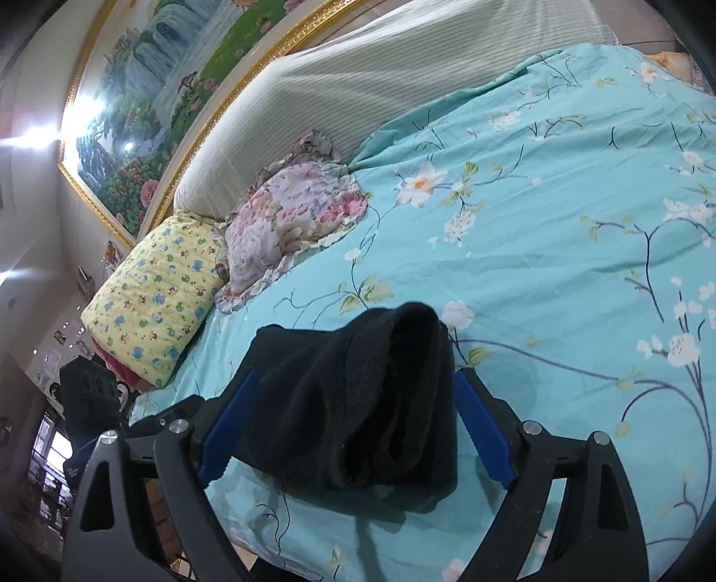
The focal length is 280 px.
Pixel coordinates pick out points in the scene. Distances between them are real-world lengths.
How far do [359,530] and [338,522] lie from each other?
0.023m

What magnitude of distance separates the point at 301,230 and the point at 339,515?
0.512 metres

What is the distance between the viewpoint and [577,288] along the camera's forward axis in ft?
0.474

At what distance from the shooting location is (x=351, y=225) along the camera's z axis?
50.7 cm

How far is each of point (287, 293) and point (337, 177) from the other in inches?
11.28

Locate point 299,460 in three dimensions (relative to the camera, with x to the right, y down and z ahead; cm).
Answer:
(-3.9, 11.4, 16.3)

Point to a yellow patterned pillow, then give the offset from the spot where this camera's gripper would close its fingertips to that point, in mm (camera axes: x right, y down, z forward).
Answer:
(156, 295), offset (-555, -36, 496)

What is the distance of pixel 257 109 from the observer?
1.726 feet

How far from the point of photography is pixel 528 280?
0.182 metres

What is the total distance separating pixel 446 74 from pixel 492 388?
61.1 cm

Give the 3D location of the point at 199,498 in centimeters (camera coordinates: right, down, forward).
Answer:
(-3.7, 4.8, 4.4)

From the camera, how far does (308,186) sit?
561 mm

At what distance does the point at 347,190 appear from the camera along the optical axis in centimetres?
53.6

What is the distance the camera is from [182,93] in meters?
0.656

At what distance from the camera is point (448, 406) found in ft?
0.507

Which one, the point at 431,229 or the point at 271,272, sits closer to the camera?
the point at 431,229

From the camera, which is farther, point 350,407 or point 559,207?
point 559,207

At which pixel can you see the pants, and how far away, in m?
(358, 393), 0.136 m

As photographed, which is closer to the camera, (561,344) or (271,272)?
(561,344)
